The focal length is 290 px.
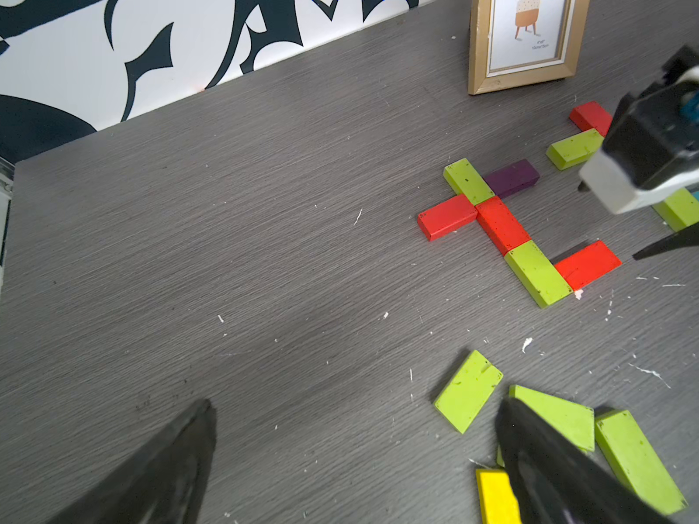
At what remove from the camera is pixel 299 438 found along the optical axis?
266 millimetres

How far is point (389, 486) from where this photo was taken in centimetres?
24.5

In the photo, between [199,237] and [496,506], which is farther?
[199,237]

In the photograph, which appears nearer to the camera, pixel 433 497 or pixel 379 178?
pixel 433 497

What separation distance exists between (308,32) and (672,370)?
630 millimetres

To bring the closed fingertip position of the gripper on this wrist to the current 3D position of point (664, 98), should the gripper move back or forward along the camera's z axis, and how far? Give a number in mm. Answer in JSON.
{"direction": "forward", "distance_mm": 29}

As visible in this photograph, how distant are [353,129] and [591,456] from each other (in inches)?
16.25

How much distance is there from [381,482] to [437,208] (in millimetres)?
252

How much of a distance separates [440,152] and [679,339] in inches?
11.48

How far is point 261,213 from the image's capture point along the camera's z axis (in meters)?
0.370

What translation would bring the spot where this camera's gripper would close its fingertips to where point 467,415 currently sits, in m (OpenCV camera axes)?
(0.097, 0.072, 0.150)

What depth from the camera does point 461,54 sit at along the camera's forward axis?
0.454 m

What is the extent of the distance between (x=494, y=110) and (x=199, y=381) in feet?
1.558

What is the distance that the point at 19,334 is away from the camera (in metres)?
0.341

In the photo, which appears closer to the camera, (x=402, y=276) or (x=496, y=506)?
(x=496, y=506)

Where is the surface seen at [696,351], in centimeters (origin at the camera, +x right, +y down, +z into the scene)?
(30.7, 7.4, 25.8)

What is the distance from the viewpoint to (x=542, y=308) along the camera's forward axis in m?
0.282

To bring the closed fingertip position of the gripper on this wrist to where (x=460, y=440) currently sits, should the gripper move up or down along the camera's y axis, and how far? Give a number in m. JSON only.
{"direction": "down", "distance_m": 0.094}

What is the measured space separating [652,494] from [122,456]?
432 mm

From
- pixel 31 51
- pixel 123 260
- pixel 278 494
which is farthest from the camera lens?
pixel 31 51

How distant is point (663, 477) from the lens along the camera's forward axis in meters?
0.218

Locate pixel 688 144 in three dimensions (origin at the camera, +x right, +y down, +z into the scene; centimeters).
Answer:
(13.9, -4.5, 11.7)

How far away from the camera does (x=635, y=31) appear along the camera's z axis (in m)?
0.436

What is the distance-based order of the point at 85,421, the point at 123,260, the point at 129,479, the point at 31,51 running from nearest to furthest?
the point at 129,479, the point at 85,421, the point at 123,260, the point at 31,51

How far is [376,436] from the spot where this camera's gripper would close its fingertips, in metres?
0.190

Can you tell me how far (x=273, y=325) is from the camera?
0.309m

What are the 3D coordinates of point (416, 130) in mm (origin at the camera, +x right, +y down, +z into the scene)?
(92, -170, 397)
